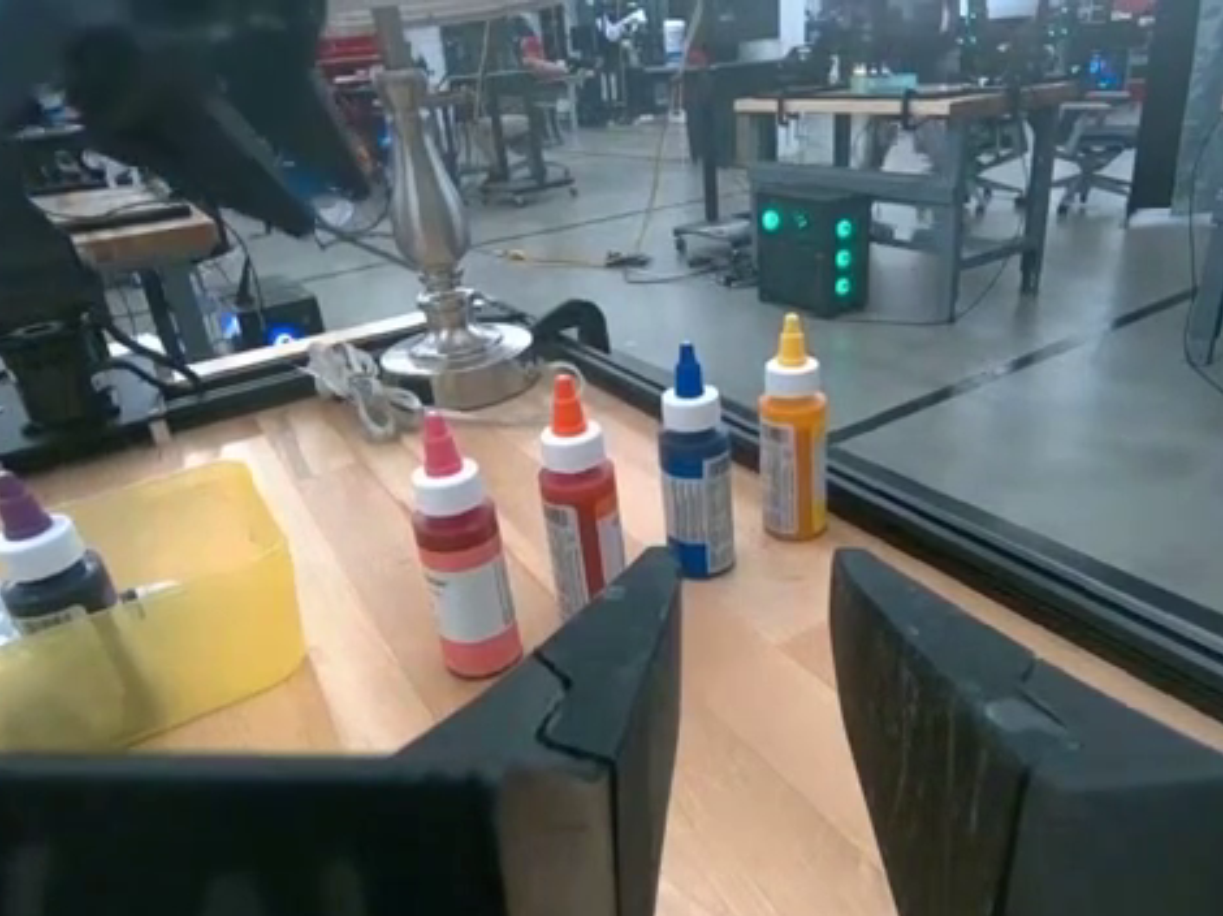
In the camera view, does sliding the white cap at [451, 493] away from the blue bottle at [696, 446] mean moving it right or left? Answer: Left.
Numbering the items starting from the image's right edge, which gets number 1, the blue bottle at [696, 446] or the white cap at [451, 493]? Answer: The blue bottle.
